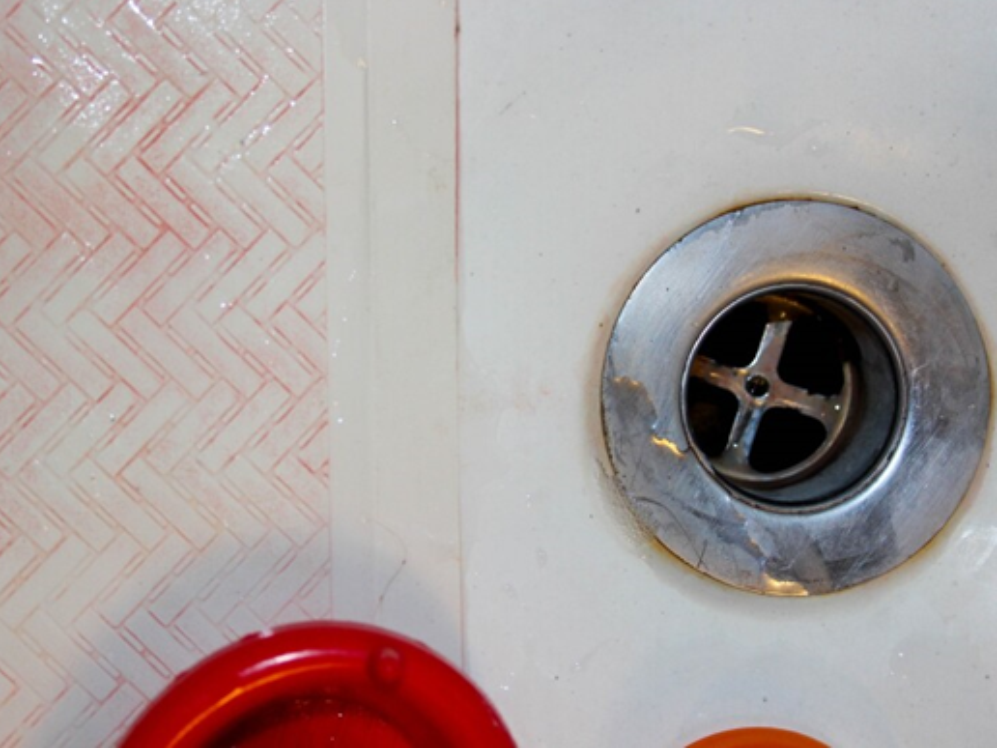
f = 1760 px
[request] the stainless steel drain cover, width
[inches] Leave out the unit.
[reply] 2.7
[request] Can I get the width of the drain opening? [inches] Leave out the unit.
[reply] 1.5
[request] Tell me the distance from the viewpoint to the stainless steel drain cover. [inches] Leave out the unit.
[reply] 12.6
